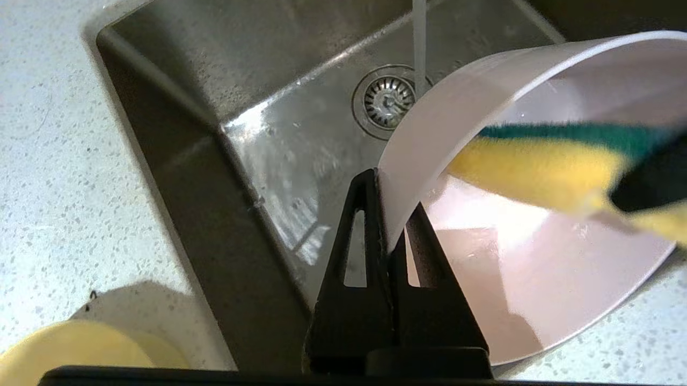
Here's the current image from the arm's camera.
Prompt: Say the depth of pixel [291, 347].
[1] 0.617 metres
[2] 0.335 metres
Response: [2] 0.335 metres

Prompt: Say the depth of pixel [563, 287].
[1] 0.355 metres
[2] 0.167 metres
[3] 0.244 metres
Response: [2] 0.167 metres

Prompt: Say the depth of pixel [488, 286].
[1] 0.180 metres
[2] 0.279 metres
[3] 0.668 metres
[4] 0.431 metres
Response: [1] 0.180 metres

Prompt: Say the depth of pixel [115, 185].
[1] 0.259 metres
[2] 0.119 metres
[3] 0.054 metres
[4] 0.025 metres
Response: [1] 0.259 metres

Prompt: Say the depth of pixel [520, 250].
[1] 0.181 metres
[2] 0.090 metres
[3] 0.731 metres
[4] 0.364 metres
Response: [1] 0.181 metres

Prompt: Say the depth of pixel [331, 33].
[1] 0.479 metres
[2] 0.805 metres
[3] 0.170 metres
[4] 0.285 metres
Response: [1] 0.479 metres

